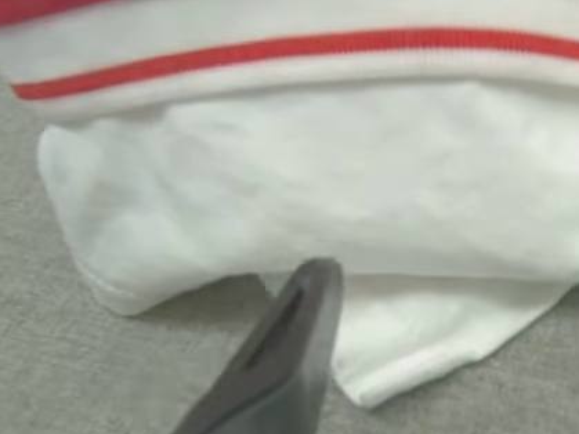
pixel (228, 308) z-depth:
16.6 centimeters
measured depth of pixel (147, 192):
14.2 centimeters
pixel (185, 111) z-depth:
13.1 centimeters
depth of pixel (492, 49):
11.3 centimeters
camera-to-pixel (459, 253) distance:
12.2 centimeters
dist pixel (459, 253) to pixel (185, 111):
5.5 centimeters
